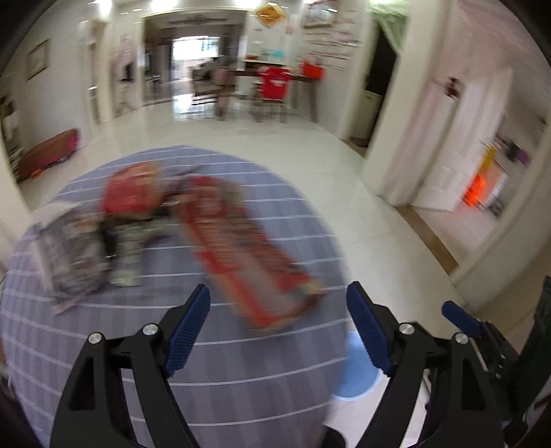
(1) Identify the one closer to the camera: the point at (412, 356) or the table near (241, 379).
Solution: the point at (412, 356)
(2) Depth of the point at (276, 306) from the viewer?
Solution: 0.17 meters
(3) Determine whether the point at (396, 179) or the point at (218, 129) is closer to the camera.
Solution: the point at (396, 179)
(4) Check: the point at (333, 137) nearer than 1 meter to camera?
Solution: no
(5) Is the camera closer to the point at (418, 131) than to the point at (127, 83)?
Solution: yes
(6) Determine the distance from the table near (241, 379) to the point at (276, 306).
Solution: 0.07 meters
(7) Checking: how far is the point at (333, 137) from the point at (127, 83)?
Solution: 3.79 meters
